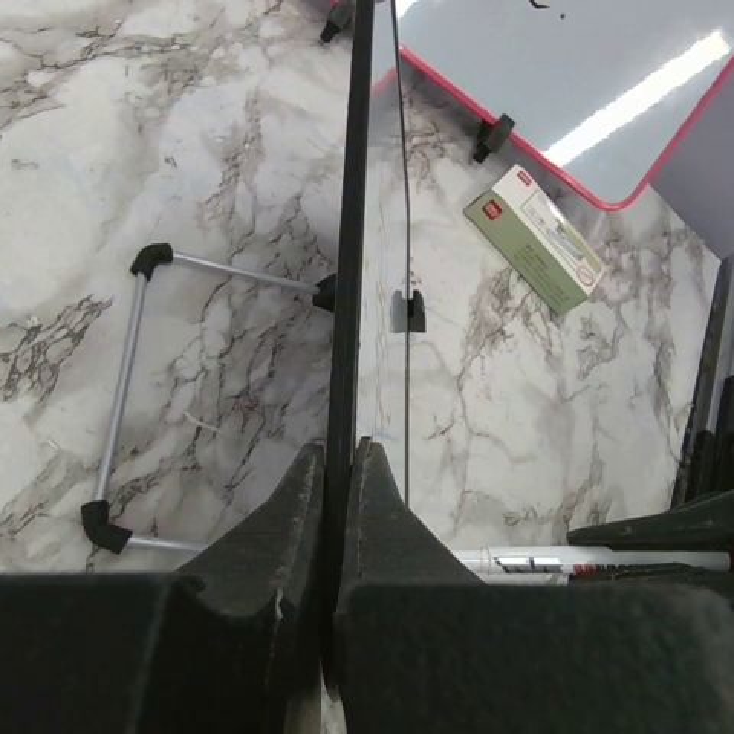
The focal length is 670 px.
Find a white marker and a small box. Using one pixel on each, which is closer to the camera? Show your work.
White marker: pixel (549, 558), depth ≈ 24.1 cm
Small box: pixel (517, 217), depth ≈ 48.9 cm
Depths: 24.1 < 48.9
Closer to the camera: white marker
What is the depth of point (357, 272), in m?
0.151
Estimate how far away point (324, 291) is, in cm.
39.5
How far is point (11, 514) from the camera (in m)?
0.263
